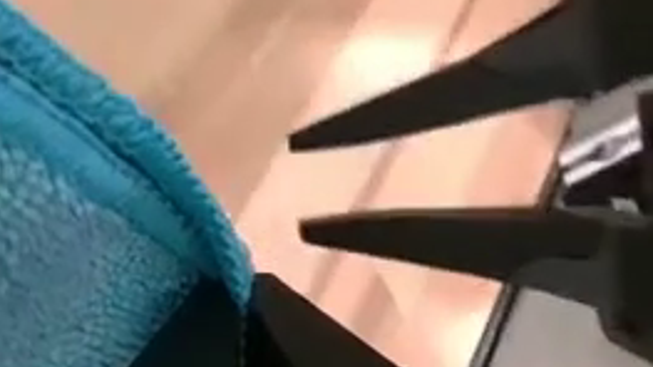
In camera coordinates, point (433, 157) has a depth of 274mm.
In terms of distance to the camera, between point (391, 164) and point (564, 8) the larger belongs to point (391, 164).
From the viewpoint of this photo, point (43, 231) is 121mm away.
